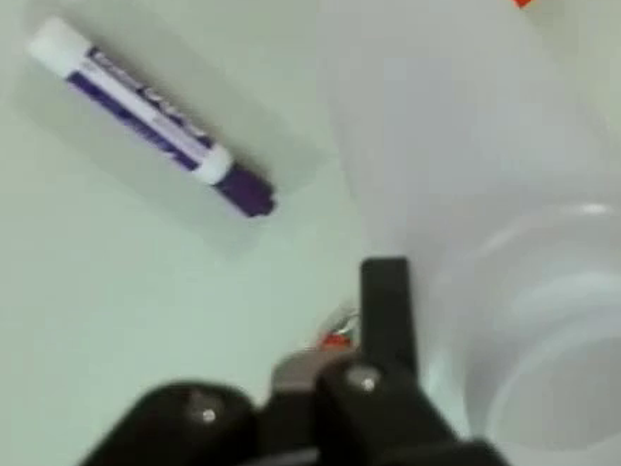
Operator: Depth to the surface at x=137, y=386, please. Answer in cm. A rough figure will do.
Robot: ~49 cm
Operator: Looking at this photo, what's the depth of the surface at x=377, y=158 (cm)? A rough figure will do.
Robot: ~19 cm
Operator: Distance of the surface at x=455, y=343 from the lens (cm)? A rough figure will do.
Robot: ~14 cm
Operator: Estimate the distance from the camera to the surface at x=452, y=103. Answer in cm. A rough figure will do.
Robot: ~18 cm
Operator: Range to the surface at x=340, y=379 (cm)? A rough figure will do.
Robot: ~13 cm
